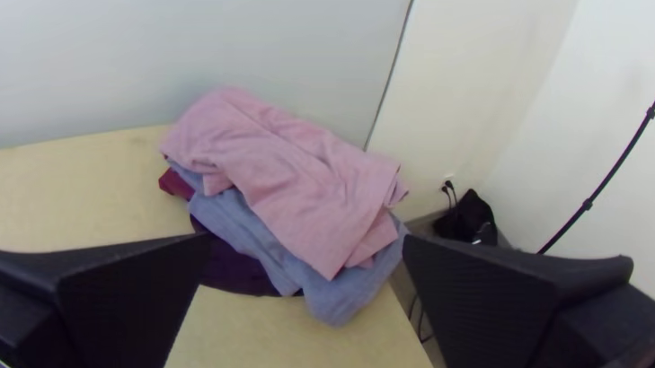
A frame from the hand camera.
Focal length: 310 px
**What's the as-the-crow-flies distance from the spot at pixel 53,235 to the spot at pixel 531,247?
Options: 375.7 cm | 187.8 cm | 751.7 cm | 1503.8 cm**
187.8 cm

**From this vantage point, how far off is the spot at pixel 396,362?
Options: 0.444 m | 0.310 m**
0.310 m

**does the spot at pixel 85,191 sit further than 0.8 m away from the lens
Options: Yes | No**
No

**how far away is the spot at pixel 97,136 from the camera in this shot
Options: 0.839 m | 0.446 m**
0.446 m

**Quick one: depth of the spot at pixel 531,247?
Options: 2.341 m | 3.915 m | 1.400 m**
1.400 m

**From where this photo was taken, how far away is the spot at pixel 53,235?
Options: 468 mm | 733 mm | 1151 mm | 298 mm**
298 mm

